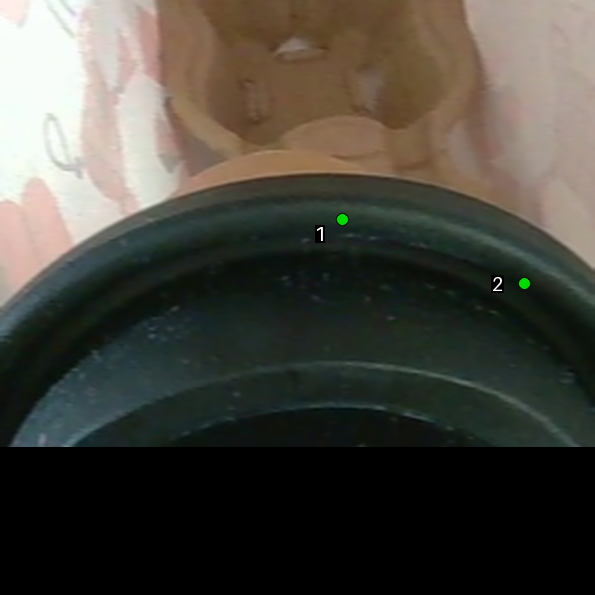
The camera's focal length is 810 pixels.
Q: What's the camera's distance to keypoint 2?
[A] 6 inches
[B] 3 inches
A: B
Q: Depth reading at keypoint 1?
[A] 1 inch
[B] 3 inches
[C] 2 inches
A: B
